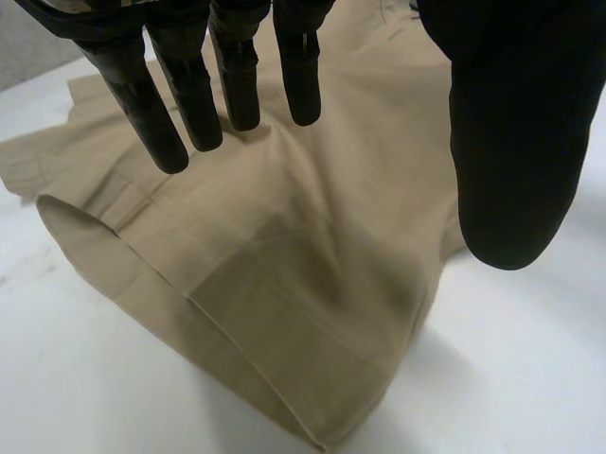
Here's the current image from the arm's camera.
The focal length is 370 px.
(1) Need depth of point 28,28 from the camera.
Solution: 0.626 metres
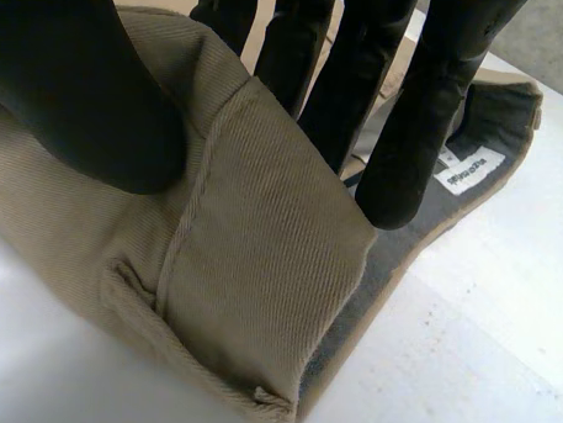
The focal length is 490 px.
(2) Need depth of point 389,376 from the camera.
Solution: 0.164 metres
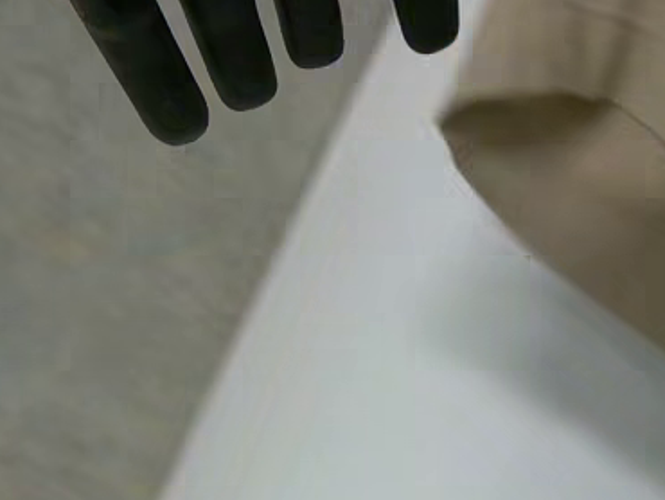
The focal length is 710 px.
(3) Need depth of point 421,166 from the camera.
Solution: 0.442 metres
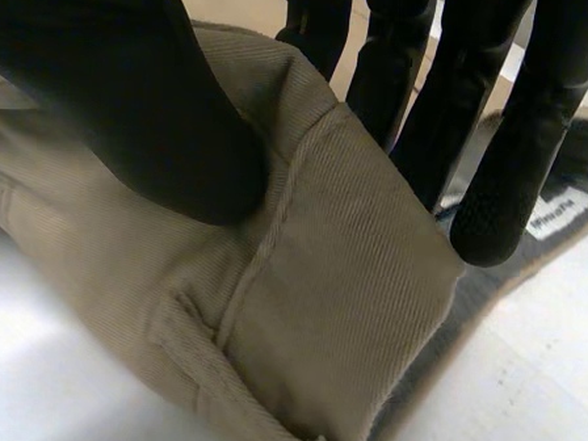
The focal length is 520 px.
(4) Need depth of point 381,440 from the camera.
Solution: 0.143 metres
